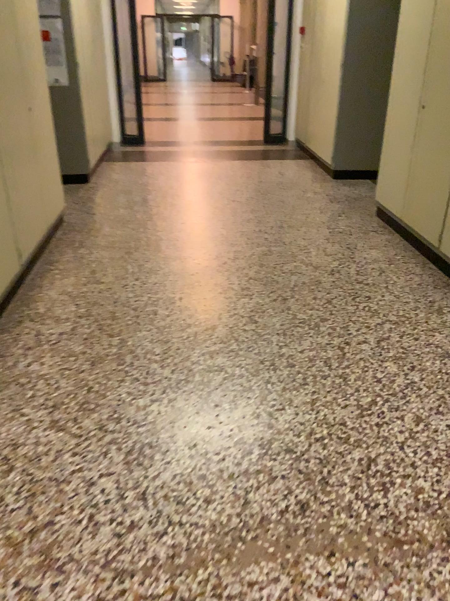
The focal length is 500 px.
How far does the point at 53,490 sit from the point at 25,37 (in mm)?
2786

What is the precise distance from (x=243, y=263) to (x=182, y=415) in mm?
1628

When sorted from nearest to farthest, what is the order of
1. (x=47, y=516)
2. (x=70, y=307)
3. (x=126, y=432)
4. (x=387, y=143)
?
1. (x=47, y=516)
2. (x=126, y=432)
3. (x=70, y=307)
4. (x=387, y=143)

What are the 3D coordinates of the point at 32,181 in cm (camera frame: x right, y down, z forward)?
(-123, -73, 321)

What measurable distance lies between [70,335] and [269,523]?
148 cm

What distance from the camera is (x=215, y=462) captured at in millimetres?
1808

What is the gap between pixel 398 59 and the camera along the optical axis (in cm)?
338

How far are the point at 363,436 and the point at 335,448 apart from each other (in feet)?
0.45

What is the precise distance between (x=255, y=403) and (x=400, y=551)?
79cm

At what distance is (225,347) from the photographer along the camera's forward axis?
2.50 m

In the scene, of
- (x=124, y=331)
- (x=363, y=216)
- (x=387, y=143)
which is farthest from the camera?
(x=363, y=216)

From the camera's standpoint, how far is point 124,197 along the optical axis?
4848 millimetres

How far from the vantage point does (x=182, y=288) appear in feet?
10.2

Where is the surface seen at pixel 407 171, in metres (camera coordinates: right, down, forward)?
(1.32, -0.88, 3.57)

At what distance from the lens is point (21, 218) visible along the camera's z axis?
2.88 metres

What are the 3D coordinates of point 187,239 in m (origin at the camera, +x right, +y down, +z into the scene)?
(-0.28, -0.42, 3.88)

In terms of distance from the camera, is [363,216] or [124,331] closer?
[124,331]

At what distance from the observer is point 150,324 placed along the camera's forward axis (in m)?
2.71

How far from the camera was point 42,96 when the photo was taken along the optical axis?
3.56 m

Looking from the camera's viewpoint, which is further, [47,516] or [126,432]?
[126,432]

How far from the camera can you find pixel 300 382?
225cm

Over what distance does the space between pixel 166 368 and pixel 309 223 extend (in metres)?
2.35

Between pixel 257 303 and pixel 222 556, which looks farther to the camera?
pixel 257 303
